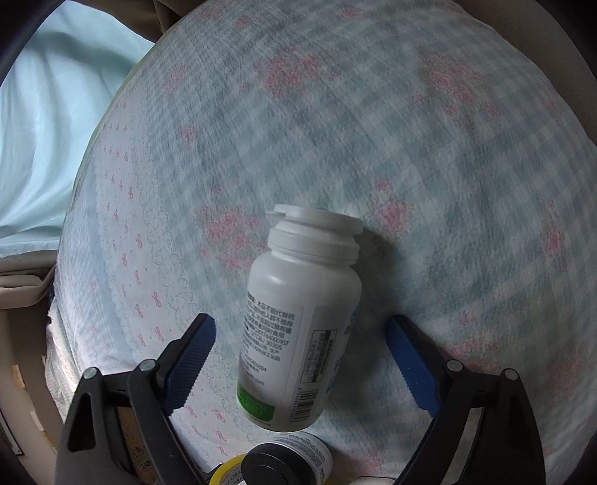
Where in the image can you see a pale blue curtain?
[49,123]

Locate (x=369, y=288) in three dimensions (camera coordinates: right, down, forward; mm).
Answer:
(34, 16, 107)

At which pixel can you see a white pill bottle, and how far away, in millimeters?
(299,336), 80 millimeters

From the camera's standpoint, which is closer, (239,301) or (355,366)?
(355,366)

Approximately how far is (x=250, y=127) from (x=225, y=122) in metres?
0.026

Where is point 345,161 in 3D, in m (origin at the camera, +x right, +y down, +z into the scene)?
(0.024, -0.047, 0.107)

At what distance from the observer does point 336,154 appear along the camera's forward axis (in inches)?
4.27

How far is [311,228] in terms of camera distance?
0.263 ft

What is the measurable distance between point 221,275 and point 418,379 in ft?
0.419

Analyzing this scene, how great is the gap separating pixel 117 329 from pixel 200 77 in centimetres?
32.9

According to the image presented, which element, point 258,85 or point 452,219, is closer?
point 452,219

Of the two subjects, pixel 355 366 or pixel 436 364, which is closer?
pixel 436 364

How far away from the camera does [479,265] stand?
0.271 ft

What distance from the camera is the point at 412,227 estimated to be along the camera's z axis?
0.096 meters

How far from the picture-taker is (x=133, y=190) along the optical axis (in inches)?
7.64

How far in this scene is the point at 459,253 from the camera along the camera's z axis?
87 mm

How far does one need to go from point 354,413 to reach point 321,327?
0.280 ft

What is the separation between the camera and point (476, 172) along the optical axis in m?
0.080

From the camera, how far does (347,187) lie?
108mm
